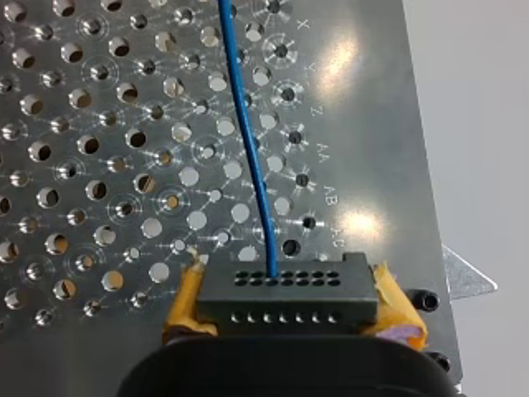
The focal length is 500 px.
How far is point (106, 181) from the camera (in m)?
0.217
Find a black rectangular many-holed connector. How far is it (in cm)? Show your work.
Position in the image: (319, 300)
Endpoints: (200, 293), (376, 293)
Apparent size = 376 - 200 = 176 px
Real size ~ 4.0 cm
Distance = focal length * real size / apparent size = 500 * 4.0 / 176 = 11.4 cm
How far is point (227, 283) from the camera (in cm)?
11.8
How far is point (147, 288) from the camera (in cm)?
21.9
